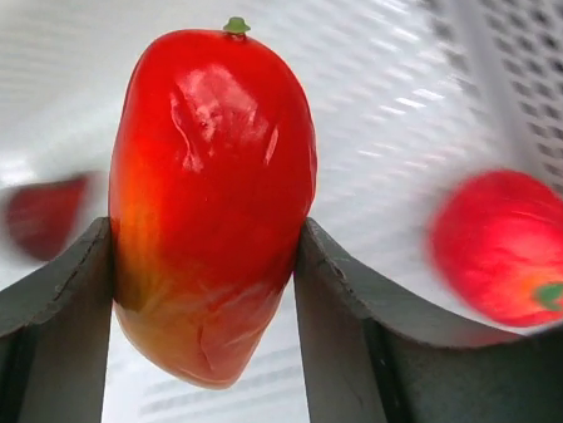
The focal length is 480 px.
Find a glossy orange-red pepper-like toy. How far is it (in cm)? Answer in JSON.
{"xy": [211, 171], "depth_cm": 11.2}
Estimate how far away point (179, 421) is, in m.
0.333
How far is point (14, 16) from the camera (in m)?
0.278
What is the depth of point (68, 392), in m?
0.086
